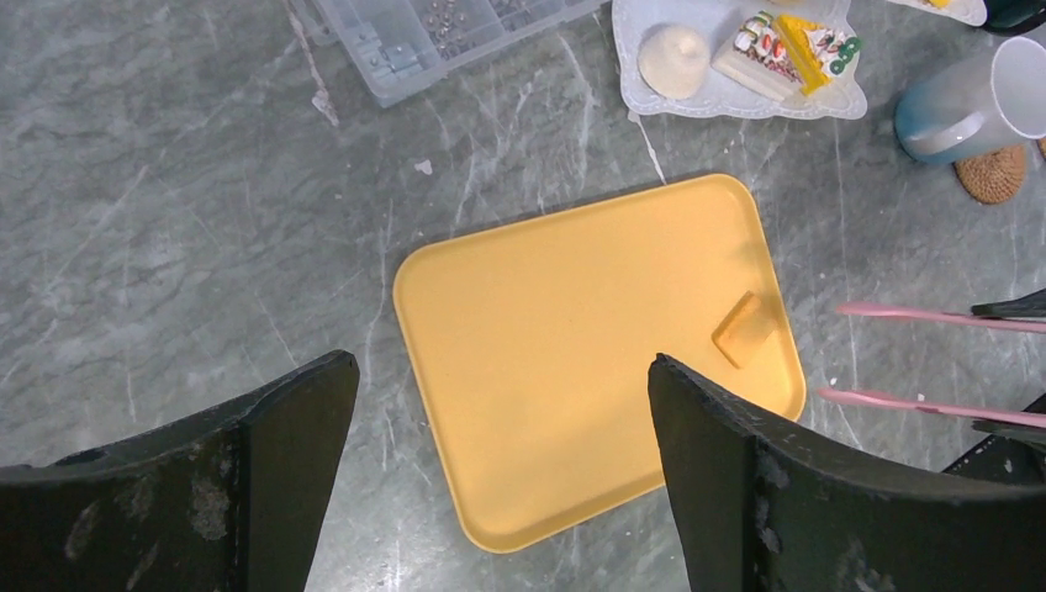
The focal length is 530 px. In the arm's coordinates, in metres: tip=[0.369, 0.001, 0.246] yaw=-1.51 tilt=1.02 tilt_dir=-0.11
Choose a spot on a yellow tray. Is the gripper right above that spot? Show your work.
Yellow tray: pixel (547, 301)
Spot straight below the gripper: (423, 359)
Error right in the image ≈ 0.090 m
Error up in the image ≈ 0.045 m
Image right, in the arm's axes = (cos(yaw), sin(yaw)) = (cos(-1.51), sin(-1.51)) = (0.061, -0.998)
Image up, in the arm's axes = (-sin(yaw), cos(yaw)) = (0.998, 0.061)
Move = error right × image right + error up × image up = 0.090 × (0.061, -0.998) + 0.045 × (0.998, 0.061) = (0.050, -0.087) m
Goal = tip + move = (0.369, 0.001) + (0.050, -0.087) = (0.419, -0.086) m
Distance to move = √(0.050² + (-0.087)²) = 0.100 m
Lined up (within 0.02 m)? 0.100 ≥ 0.02, so no
